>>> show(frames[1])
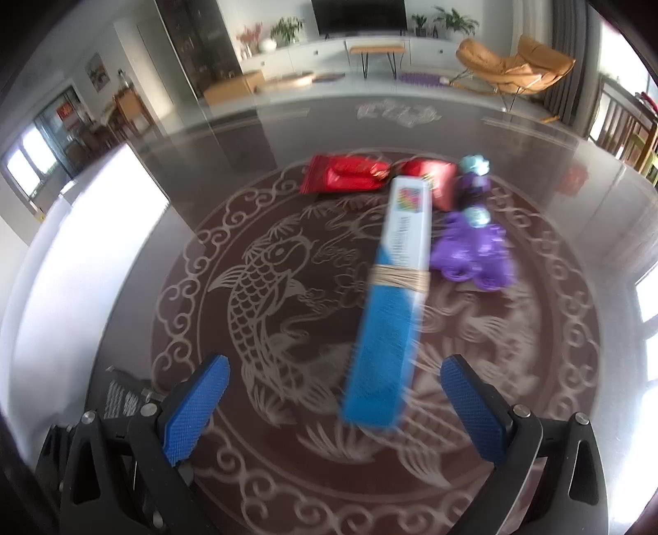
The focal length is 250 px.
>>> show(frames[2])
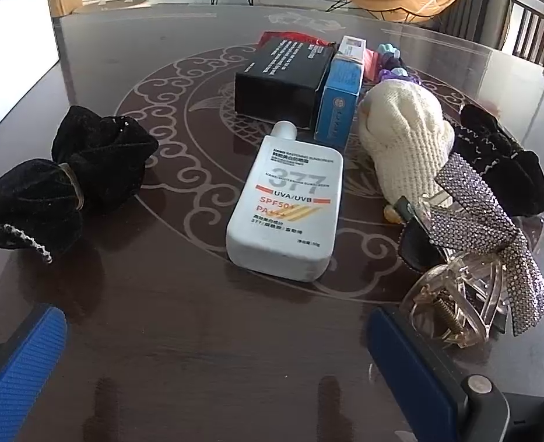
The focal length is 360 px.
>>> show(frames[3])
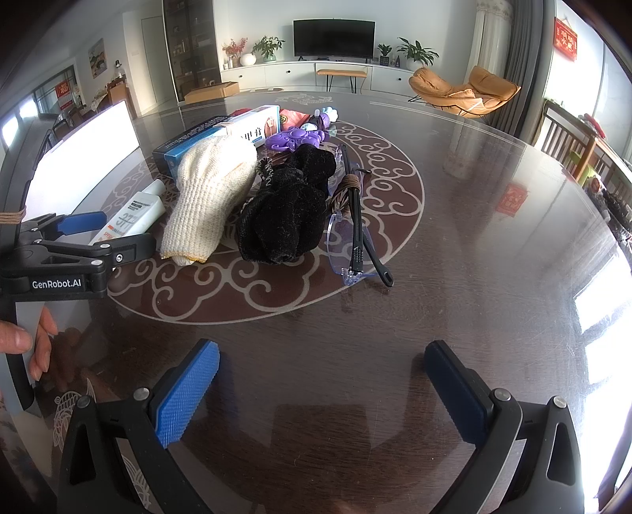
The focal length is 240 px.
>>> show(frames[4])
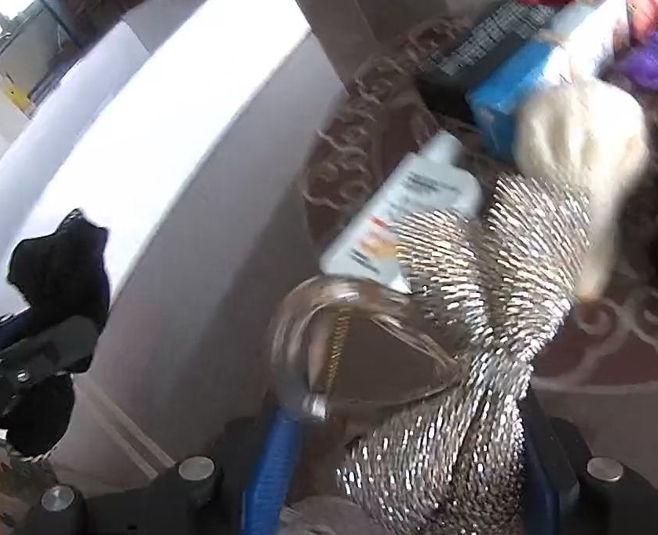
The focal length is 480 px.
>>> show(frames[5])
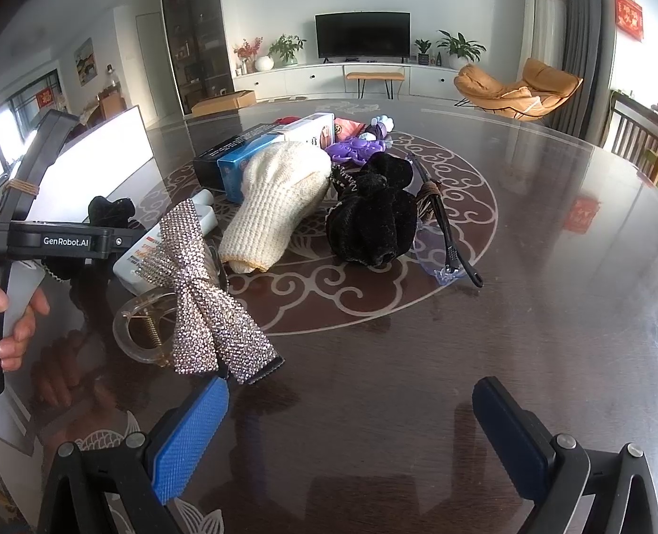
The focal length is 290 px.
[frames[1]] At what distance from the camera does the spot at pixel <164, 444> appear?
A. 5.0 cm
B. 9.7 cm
A. 5.0 cm
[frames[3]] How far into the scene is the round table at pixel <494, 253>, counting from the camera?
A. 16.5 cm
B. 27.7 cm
A. 16.5 cm
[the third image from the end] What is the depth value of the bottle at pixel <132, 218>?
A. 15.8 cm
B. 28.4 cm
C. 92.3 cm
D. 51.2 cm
A. 15.8 cm
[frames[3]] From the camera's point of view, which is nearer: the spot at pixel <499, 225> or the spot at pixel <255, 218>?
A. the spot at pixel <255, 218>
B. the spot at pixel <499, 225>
A. the spot at pixel <255, 218>
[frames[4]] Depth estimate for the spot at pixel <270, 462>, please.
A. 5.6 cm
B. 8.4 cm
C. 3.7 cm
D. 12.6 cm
B. 8.4 cm
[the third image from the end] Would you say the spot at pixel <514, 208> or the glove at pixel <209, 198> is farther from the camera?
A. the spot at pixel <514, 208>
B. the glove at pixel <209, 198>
A. the spot at pixel <514, 208>
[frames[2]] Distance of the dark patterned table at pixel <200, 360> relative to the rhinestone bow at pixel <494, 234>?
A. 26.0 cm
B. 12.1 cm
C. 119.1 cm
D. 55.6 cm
B. 12.1 cm
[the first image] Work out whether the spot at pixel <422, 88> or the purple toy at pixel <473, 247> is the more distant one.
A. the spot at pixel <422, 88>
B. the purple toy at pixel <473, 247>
A. the spot at pixel <422, 88>
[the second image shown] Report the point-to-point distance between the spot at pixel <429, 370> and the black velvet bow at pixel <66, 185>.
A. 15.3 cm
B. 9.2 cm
A. 15.3 cm
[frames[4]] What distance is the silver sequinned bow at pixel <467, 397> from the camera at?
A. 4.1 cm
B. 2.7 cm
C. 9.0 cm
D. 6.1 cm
C. 9.0 cm
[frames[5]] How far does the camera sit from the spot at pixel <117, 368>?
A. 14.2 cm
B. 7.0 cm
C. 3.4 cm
A. 14.2 cm
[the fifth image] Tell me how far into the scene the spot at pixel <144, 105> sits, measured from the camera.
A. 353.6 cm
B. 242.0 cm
A. 353.6 cm
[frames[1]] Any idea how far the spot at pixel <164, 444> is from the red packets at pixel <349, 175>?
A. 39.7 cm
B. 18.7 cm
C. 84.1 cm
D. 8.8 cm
B. 18.7 cm
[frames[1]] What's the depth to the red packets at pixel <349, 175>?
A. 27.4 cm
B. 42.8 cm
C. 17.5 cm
C. 17.5 cm
